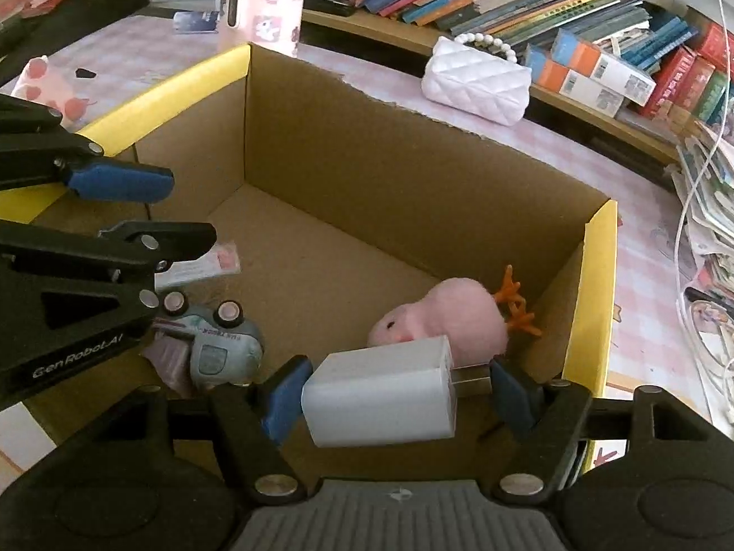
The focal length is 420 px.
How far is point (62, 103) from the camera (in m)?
0.26
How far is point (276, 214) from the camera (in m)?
0.28
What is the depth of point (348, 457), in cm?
17.2
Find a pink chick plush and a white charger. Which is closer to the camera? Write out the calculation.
Pink chick plush: at (457, 308), depth ≈ 19.9 cm
White charger: at (389, 394), depth ≈ 11.6 cm
Comparison: 11.6 < 19.9
Closer: white charger
